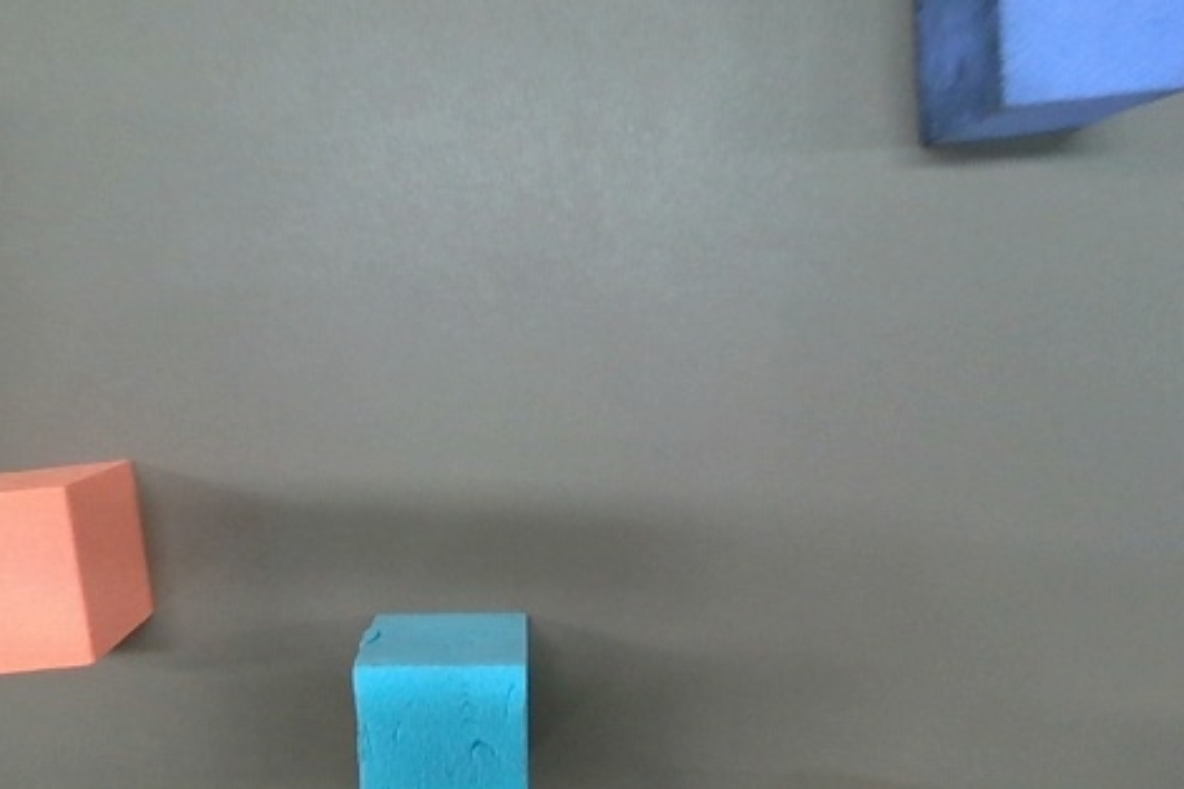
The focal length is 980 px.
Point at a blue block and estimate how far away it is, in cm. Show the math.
Position in the image: (446, 722)
Edges: (355, 723), (529, 723)
Size in the image = 529 - 355 = 174 px
Actual size ~ 5.8 cm
Distance from the camera = focal length * actual size / size in the image = 980 * 5.8 / 174 = 32.7 cm
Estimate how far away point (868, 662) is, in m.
0.380
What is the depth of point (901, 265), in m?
0.357
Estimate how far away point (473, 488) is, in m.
0.375
